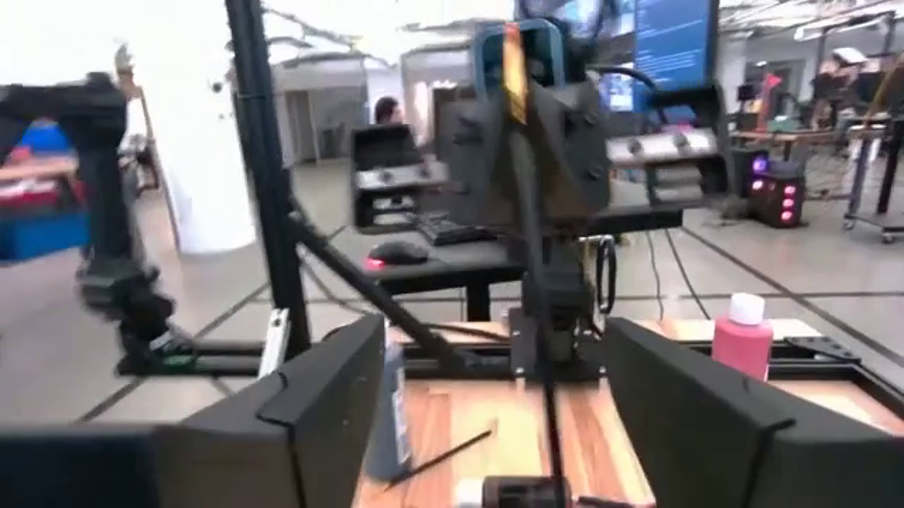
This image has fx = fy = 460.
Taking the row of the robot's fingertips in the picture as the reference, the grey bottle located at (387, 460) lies below it.
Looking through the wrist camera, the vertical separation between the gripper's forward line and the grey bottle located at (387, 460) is 11.4 inches down.
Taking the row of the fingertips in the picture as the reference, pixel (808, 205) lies above it.
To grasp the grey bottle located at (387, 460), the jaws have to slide left.
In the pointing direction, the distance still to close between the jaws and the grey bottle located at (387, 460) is 10.0 inches.
